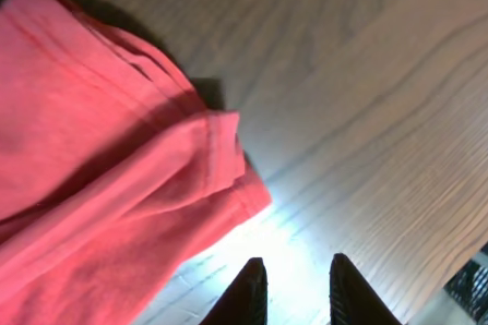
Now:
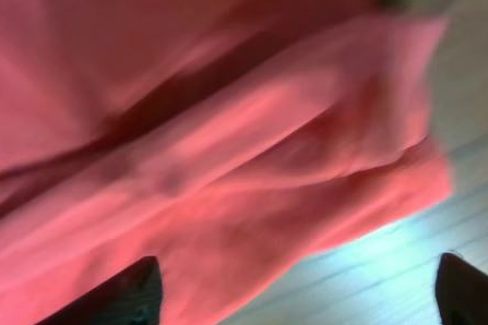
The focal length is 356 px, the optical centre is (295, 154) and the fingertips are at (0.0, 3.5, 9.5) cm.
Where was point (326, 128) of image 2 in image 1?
[187, 173]
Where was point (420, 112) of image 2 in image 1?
[239, 156]
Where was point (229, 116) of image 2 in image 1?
[129, 175]
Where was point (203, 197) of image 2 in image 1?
[117, 227]
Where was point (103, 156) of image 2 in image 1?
[52, 207]
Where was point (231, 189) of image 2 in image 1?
[135, 217]
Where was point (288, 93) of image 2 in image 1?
[164, 157]
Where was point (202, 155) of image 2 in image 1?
[116, 198]
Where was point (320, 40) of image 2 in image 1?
[177, 127]
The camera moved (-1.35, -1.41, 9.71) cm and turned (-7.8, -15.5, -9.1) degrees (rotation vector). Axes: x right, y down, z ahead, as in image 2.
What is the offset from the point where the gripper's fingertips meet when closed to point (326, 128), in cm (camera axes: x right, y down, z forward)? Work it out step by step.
Match in image 1: (187, 173)
Lens distortion: small
Corrected for the turn = (187, 173) rotated by (7.8, 15.5, 9.1) degrees = (288, 115)
Disparity in x = 288 - 326 = -38 px
Pixels from centre = 288 - 295 = -7 px
Depth = (focal length · move right - pixels from centre · move ahead) / disparity = (356 · (-1.35) - (-7) · 9.71) / (-38) = (-480.6 - (-67.97)) / (-38) = -412.63 / (-38) = 10.9 cm
Right of the camera = (x - centre x) · depth / focal length = (326 - 295) · 10.9 / 356 = 0.9 cm
Down from the camera = (y - centre y) · depth / focal length = (128 - 154) · 10.9 / 356 = -0.8 cm
Offset = (right, down, depth) - fingertips = (0.9, -0.8, 10.9) - (0.0, 3.5, 9.5) = (0.9, -4.3, 1.4) cm
Between the fingers? no
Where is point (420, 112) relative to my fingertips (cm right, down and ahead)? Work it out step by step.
Match in image 1: (239, 156)
Lens distortion: small
Corrected for the turn = (239, 156) rotated by (7.8, 15.5, 9.1) degrees = (340, 106)
Disparity in x = 340 - 420 = -80 px
Pixels from centre = 340 - 295 = 45 px
Depth = (focal length · move right - pixels from centre · move ahead) / disparity = (356 · (-1.35) - 45 · 9.71) / (-80) = (-480.6 - 436.95) / (-80) = -917.55 / (-80) = 11.5 cm
Right of the camera = (x - centre x) · depth / focal length = (420 - 295) · 11.5 / 356 = 4.0 cm
Down from the camera = (y - centre y) · depth / focal length = (112 - 154) · 11.5 / 356 = -1.4 cm
Offset = (right, down, depth) - fingertips = (4.0, -1.4, 11.5) - (0.0, 3.5, 9.5) = (4.0, -4.9, 2.0) cm
Between the fingers? no
